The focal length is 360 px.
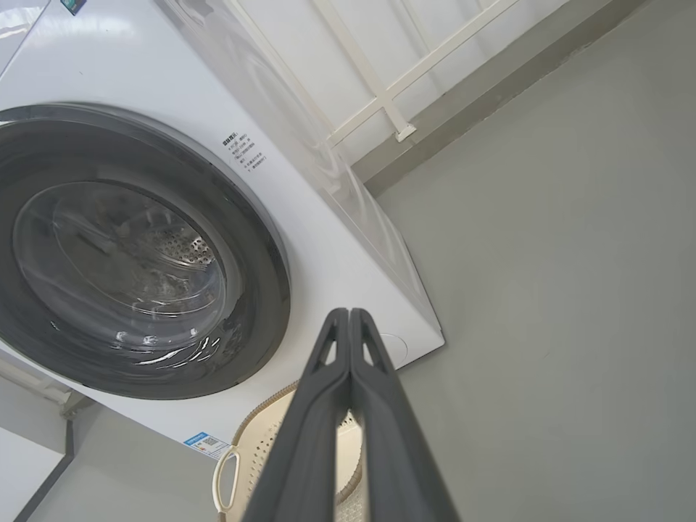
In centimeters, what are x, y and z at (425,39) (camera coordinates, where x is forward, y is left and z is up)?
(104.2, -23.0, 65.3)

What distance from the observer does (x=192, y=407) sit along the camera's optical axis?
0.63m

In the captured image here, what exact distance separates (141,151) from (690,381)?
0.61 m

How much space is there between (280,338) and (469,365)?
0.29 meters

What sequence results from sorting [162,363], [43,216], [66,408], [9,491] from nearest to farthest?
[43,216] → [162,363] → [9,491] → [66,408]

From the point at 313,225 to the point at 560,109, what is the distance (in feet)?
2.51

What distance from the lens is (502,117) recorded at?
40.44 inches

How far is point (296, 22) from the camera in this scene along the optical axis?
935 millimetres

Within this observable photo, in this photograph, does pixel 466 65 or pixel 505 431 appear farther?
pixel 466 65

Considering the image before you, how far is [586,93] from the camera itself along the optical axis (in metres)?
0.84

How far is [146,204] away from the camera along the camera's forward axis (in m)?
0.43

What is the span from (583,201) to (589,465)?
1.425ft

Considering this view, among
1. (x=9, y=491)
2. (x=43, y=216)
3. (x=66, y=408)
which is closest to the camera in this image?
(x=43, y=216)

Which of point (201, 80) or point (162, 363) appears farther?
point (162, 363)

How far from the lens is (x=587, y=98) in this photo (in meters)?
0.82

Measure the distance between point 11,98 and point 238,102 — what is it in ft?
0.76

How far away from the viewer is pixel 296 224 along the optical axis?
444mm

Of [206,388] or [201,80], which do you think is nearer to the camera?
[201,80]

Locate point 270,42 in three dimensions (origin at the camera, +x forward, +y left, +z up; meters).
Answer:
(0.952, 0.212, 0.596)

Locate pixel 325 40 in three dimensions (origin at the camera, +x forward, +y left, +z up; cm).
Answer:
(96.4, 6.2, 60.6)

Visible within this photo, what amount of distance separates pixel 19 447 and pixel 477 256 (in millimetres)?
1837

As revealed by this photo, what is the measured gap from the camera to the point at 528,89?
3.393 feet

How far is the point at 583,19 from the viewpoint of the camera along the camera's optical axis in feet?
3.17
